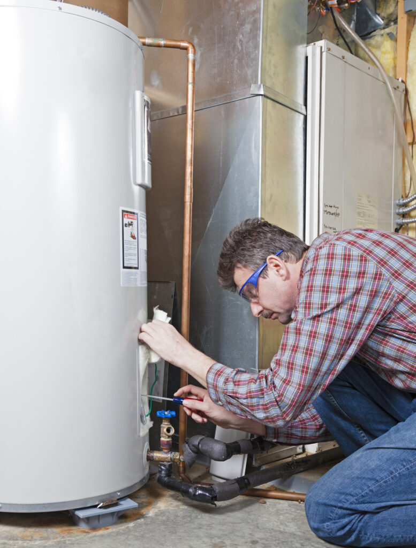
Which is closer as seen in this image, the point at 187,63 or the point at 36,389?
the point at 36,389

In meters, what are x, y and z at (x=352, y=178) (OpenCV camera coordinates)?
(0.63, -0.42, 2.43)

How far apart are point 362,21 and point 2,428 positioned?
8.68 ft

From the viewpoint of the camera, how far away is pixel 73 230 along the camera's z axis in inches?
59.0

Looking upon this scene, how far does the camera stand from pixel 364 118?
252 cm

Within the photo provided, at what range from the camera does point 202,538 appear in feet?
4.91

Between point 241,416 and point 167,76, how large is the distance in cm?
156

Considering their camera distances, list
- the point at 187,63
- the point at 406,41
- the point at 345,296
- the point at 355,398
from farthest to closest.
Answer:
the point at 406,41
the point at 187,63
the point at 355,398
the point at 345,296

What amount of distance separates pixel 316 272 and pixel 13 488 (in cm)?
98

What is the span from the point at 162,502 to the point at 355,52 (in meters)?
2.39

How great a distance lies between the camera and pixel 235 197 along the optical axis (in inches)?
83.0

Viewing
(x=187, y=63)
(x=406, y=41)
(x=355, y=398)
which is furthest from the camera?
(x=406, y=41)

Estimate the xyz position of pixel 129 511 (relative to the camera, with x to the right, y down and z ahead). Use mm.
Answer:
(-239, 722, 1693)

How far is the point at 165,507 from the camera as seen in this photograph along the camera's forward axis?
67.6 inches

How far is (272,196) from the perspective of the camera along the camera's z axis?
82.1 inches

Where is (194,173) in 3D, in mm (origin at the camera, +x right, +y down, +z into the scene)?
(-54, -408, 2262)

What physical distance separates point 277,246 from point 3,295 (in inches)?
29.4

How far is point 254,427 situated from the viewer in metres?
1.77

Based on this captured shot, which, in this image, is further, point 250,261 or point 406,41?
point 406,41

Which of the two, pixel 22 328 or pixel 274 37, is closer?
pixel 22 328

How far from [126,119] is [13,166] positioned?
356 mm

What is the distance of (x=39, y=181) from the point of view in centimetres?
147

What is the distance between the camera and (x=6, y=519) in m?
1.60
